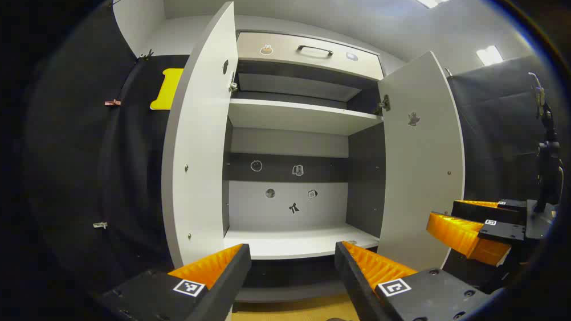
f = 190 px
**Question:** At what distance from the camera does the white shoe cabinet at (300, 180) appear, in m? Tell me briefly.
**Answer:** Roughly 0.709 m from the viewpoint.

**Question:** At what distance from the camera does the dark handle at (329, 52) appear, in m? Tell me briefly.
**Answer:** Roughly 0.487 m from the viewpoint.

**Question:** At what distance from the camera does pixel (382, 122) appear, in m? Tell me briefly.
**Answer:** Roughly 0.524 m from the viewpoint.

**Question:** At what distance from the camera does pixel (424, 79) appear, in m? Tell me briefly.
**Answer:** Roughly 0.315 m from the viewpoint.

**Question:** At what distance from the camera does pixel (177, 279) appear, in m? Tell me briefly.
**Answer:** Roughly 0.069 m from the viewpoint.

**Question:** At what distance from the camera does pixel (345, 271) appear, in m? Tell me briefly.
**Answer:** Roughly 0.106 m from the viewpoint.

